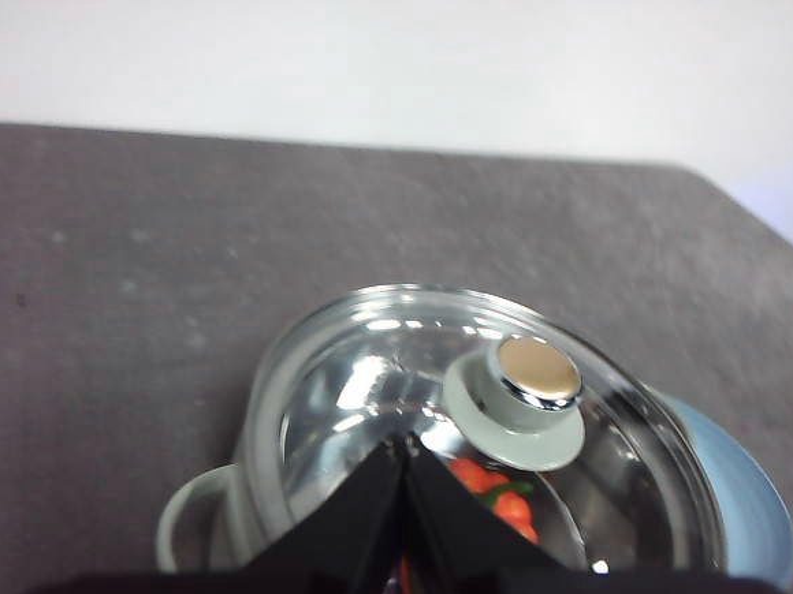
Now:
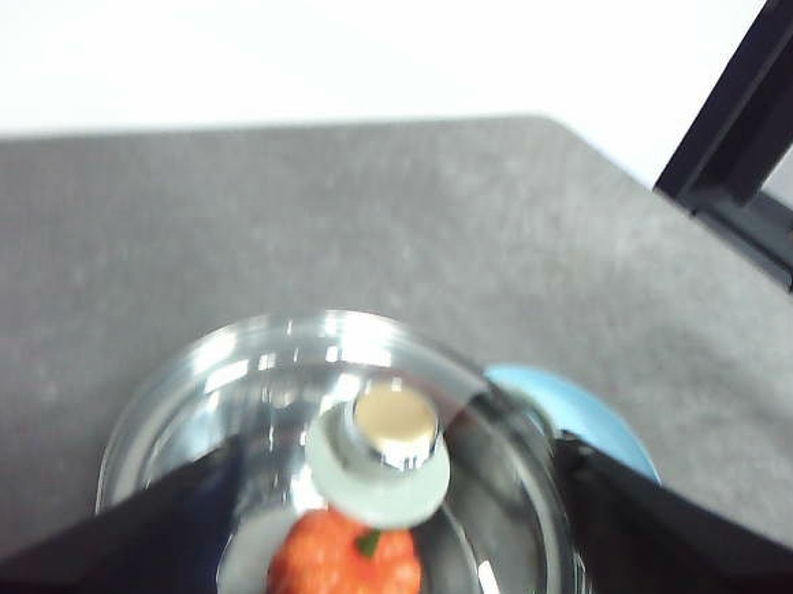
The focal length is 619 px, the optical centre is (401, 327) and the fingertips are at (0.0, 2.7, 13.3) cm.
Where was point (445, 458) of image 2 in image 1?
[579, 420]
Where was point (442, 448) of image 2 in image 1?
[578, 411]
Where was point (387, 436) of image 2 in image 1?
[529, 380]
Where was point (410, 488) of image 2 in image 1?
[542, 438]
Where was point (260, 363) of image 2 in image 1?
[406, 321]
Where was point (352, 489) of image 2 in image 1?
[486, 428]
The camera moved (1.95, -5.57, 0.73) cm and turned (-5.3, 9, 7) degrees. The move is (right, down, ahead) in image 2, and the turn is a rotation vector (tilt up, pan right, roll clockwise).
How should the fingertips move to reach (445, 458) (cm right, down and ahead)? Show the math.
Same point in image 1: (579, 420)
Lens distortion: small
Corrected for the turn = (579, 420) rotated by (5.3, -9, -7) degrees = (483, 344)
Disparity in y = 344 − 458 = -114 px
Pixels from centre = 344 − 327 = 17 px
Depth = (focal length × move down − pixels from centre × move ahead) / disparity = (619 × (-5.57) − 17 × 0.73) / (-114) = (-3447.83 − 12.41) / (-114) = -3460.24 / (-114) = 30.4 cm
Right of the camera = (x − centre x) × depth / focal length = (445 − 401) × 30.4 / 619 = 2.2 cm
Down from the camera = (y − centre y) × depth / focal length = (458 − 327) × 30.4 / 619 = 6.4 cm
Offset = (right, down, depth) − fingertips = (2.2, 6.4, 30.4) − (0.0, 2.7, 13.3) = (2.2, 3.7, 17.1) cm
Between the fingers? no
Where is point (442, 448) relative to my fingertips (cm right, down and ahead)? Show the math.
Same point in image 1: (578, 411)
Lens distortion: small
Corrected for the turn = (578, 411) rotated by (5.3, -9, -7) degrees = (481, 336)
Disparity in y = 336 − 448 = -112 px
Pixels from centre = 336 − 327 = 9 px
Depth = (focal length × move down − pixels from centre × move ahead) / disparity = (619 × (-5.57) − 9 × 0.73) / (-112) = (-3447.83 − 6.57) / (-112) = -3454.4 / (-112) = 30.8 cm
Right of the camera = (x − centre x) × depth / focal length = (442 − 401) × 30.8 / 619 = 2.0 cm
Down from the camera = (y − centre y) × depth / focal length = (448 − 327) × 30.8 / 619 = 6.0 cm
Offset = (right, down, depth) − fingertips = (2.0, 6.0, 30.8) − (0.0, 2.7, 13.3) = (2.0, 3.3, 17.5) cm
Between the fingers? no
